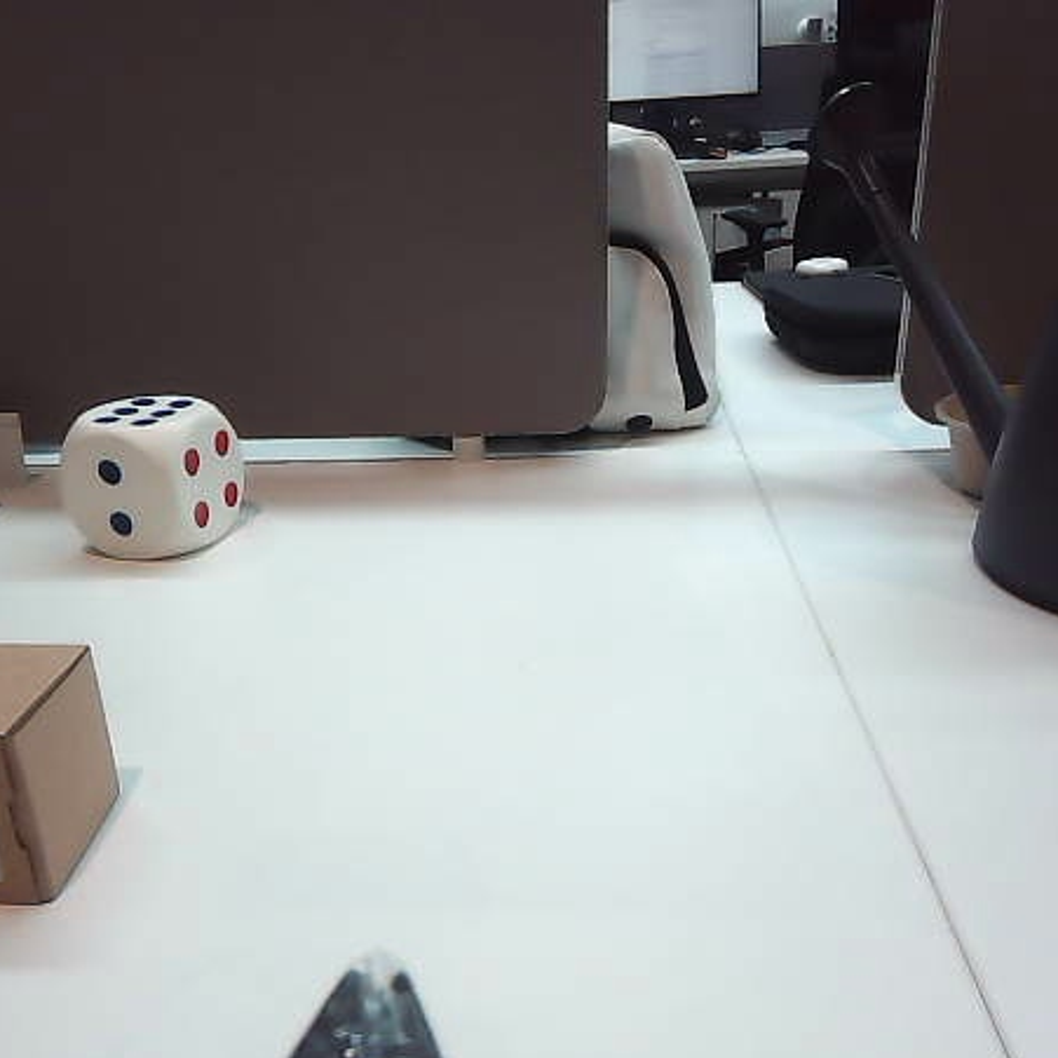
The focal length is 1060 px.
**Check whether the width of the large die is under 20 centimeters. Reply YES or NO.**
YES

